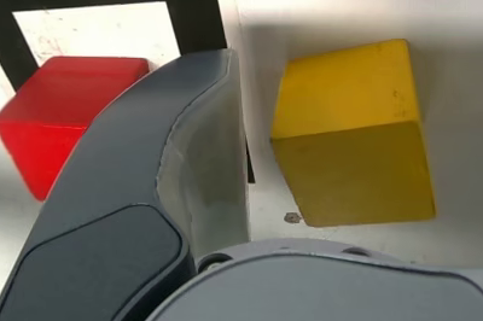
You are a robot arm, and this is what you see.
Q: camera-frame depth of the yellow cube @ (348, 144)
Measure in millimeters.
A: 128mm
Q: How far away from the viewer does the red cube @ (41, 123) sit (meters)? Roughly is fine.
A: 0.15m
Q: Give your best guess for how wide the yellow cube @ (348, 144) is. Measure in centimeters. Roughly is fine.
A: 4cm
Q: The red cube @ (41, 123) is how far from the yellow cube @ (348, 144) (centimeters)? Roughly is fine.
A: 10cm
